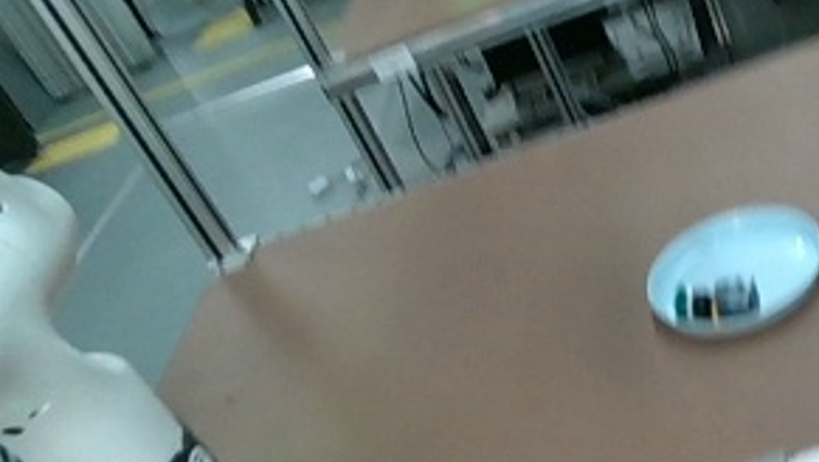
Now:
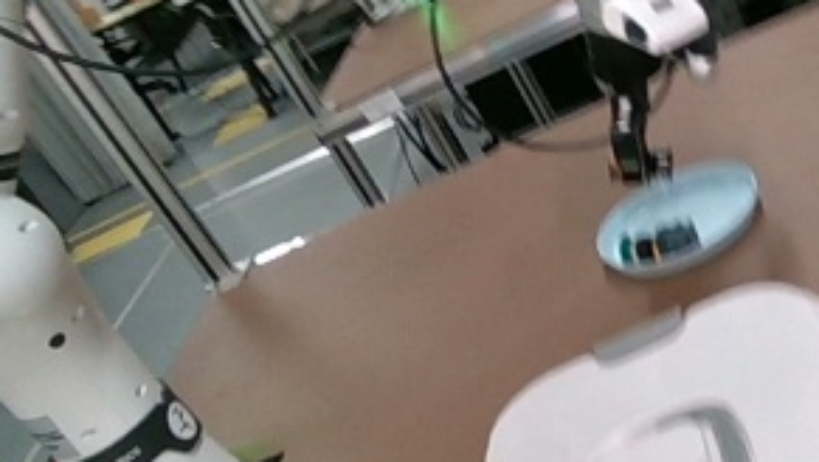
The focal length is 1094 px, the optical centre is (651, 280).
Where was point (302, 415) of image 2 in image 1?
[321, 445]
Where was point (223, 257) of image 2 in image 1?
[224, 228]
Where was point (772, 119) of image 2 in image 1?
out of view
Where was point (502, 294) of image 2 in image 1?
[540, 329]
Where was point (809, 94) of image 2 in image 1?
out of view
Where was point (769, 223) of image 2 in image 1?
out of view
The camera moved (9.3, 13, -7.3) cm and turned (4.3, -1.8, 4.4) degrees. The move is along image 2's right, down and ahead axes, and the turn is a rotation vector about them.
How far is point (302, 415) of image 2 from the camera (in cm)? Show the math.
Same point in image 1: (321, 445)
Lens distortion: small
Without the rotation = (321, 445) rotated by (-4.3, 1.8, -4.4) degrees = (370, 552)
Parallax in y = 552 − 415 = 137 px
Pixels from centre = 552 − 280 = 272 px
Depth = (focal length × move down − pixels from centre × move ahead) / parallax = (1094 × 13 − 272 × (-7.3)) / 137 = (14222 − (-1985.6)) / 137 = 16207.6 / 137 = 118.3 cm
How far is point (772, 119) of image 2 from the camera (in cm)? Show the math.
Same point in image 1: out of view, so can't triangulate
Estimated depth ≈ 131.0 cm
